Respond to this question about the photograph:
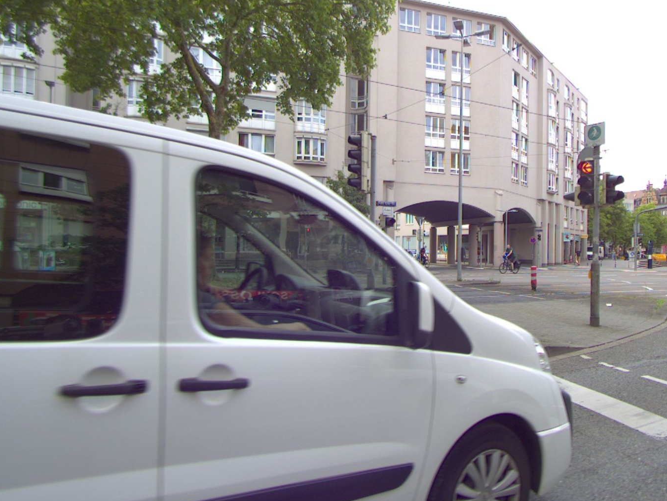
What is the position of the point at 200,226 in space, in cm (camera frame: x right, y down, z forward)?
(-45, -8, 171)

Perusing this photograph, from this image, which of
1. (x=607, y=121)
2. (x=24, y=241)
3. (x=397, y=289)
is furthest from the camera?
(x=607, y=121)

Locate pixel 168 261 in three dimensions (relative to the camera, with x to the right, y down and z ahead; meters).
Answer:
(-0.53, 0.03, 1.64)

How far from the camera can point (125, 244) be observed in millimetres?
1509

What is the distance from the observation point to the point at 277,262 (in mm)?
3508

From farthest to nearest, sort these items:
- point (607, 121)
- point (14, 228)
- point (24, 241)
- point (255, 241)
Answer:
point (607, 121), point (255, 241), point (24, 241), point (14, 228)

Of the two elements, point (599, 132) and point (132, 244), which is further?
point (599, 132)

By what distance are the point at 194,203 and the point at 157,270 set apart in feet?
0.85

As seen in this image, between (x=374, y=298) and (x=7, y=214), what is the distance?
61.3 inches

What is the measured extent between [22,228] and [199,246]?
509 millimetres

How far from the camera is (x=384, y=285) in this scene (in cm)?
202

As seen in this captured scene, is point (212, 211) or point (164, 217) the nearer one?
point (164, 217)

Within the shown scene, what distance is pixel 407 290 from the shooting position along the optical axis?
187 cm

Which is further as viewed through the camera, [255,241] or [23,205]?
[255,241]

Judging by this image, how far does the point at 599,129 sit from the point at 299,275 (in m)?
7.84

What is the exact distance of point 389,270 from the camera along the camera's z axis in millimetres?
2048

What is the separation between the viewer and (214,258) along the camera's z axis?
168cm

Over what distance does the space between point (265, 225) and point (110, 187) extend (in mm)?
1745

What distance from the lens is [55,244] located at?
67.0 inches

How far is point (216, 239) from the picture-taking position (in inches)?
64.7

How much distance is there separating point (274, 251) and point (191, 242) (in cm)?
184

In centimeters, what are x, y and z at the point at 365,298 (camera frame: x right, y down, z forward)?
(17, 24, 258)

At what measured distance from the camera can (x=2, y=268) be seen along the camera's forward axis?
1.52 meters
